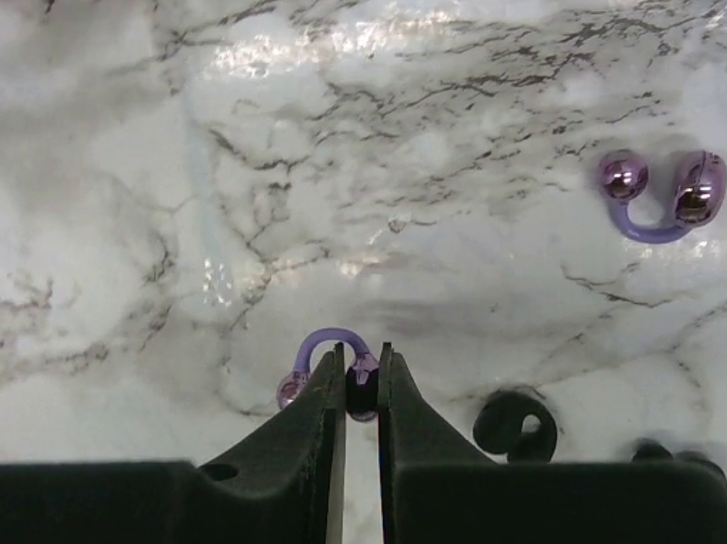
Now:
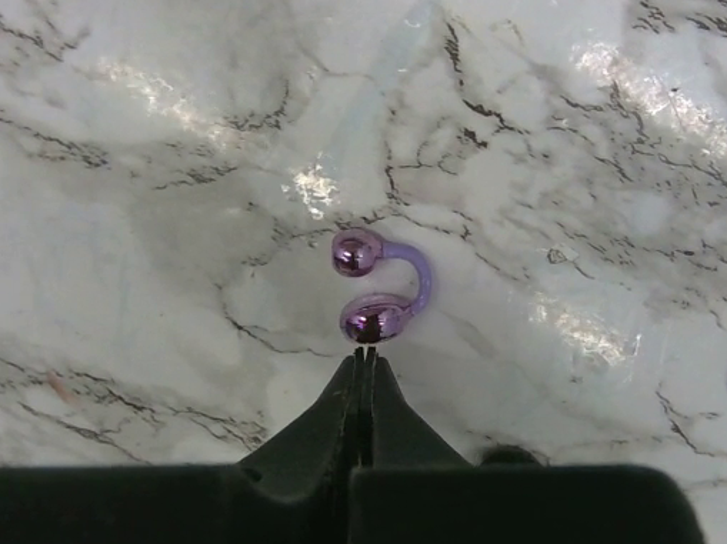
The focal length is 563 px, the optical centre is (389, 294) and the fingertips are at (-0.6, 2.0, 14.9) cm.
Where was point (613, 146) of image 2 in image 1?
[366, 123]
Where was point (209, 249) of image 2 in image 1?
[193, 369]
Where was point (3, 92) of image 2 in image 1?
[37, 344]
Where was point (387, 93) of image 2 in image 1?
[211, 197]
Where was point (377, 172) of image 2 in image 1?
[244, 250]
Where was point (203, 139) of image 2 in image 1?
[142, 301]
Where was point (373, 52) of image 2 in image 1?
[185, 178]
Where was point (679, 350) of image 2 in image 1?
[551, 231]
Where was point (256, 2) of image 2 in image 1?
[110, 199]
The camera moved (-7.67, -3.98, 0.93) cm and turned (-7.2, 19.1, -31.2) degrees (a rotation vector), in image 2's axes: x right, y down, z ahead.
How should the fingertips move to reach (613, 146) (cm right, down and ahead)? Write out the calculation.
In image 1: (366, 123)
Lens distortion: small
Without the rotation = (366, 123) rotated by (7.2, -19.1, 31.2) degrees = (297, -3)
Parallax in x = 297 − 613 = -316 px
Pixels from centre = 297 − 389 = -92 px
Depth = (focal length × move right − pixels from centre × move ahead) / parallax = (563 × (-7.67) − (-92) × 0.93) / (-316) = (-4318.21 − (-85.56)) / (-316) = -4232.65 / (-316) = 13.4 cm
Right of the camera = (x − centre x) × depth / focal length = (613 − 389) × 13.4 / 563 = 5.3 cm
Down from the camera = (y − centre y) × depth / focal length = (146 − 294) × 13.4 / 563 = -3.5 cm
From the fingertips = (right, down, depth) − fingertips = (5.3, -3.5, 13.4) − (-0.6, 2.0, 14.9) = (5.9, -5.5, -1.5) cm
Is that point where the fingertips would close? no
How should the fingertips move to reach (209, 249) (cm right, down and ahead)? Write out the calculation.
In image 1: (193, 369)
Lens distortion: small
Without the rotation = (193, 369) rotated by (7.2, -19.1, 31.2) degrees = (-40, 116)
Parallax in x = -40 − 209 = -249 px
Pixels from centre = -40 − 389 = -429 px
Depth = (focal length × move right − pixels from centre × move ahead) / parallax = (563 × (-7.67) − (-429) × 0.93) / (-249) = (-4318.21 − (-398.97)) / (-249) = -3919.24 / (-249) = 15.7 cm
Right of the camera = (x − centre x) × depth / focal length = (209 − 389) × 15.7 / 563 = -5.0 cm
Down from the camera = (y − centre y) × depth / focal length = (249 − 294) × 15.7 / 563 = -1.3 cm
From the fingertips = (right, down, depth) − fingertips = (-5.0, -1.3, 15.7) − (-0.6, 2.0, 14.9) = (-4.4, -3.3, 0.8) cm
Is that point where the fingertips would close? no
